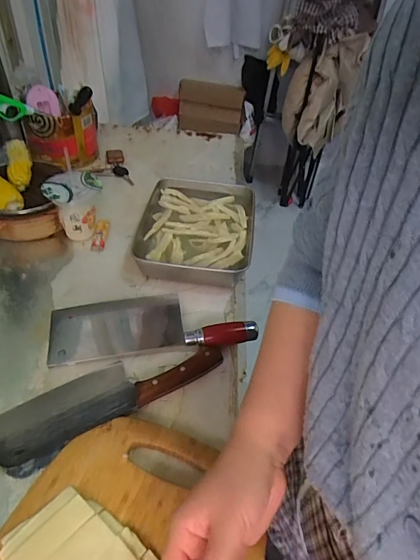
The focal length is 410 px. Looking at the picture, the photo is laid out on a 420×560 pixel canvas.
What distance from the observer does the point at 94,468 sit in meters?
0.431

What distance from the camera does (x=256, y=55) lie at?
1.929 m

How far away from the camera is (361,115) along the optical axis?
0.237m

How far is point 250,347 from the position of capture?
576 millimetres

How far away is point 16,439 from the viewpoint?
18.04 inches

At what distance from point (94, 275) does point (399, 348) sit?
0.544 m

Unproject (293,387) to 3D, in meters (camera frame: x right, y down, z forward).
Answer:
(0.069, 0.089, 0.340)

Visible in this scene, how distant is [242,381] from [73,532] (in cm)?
24.9

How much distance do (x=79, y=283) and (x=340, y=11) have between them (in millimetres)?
1540

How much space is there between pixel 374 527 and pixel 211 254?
47.4 cm

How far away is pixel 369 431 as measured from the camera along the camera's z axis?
23.9 cm

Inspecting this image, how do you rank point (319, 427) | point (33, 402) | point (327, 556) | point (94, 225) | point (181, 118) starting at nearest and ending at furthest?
point (319, 427)
point (327, 556)
point (33, 402)
point (94, 225)
point (181, 118)

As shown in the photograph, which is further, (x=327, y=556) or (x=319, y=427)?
(x=327, y=556)

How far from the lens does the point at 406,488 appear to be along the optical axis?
231mm

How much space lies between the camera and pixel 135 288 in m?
0.645

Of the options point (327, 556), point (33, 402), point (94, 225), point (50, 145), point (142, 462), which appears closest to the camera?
point (327, 556)

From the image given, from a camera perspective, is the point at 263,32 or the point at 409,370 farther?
the point at 263,32

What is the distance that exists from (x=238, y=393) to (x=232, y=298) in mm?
164

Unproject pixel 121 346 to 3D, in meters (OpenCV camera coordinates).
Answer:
(-0.120, 0.090, 0.558)

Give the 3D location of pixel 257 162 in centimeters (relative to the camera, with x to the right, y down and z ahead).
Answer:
(23.3, -58.0, 202.4)

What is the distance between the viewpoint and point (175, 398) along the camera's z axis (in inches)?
20.23

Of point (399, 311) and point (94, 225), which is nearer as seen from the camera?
point (399, 311)

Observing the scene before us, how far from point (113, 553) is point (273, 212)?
5.933 feet
